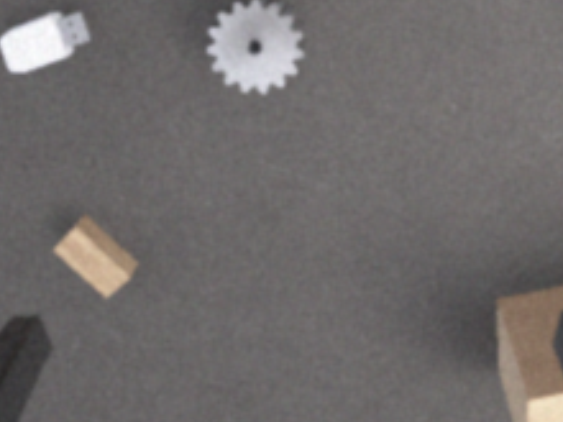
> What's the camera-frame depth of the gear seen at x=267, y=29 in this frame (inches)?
7.8 in.
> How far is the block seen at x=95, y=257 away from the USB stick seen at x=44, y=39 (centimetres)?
10.0 cm.
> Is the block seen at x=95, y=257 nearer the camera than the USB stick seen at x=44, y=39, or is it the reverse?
The USB stick.
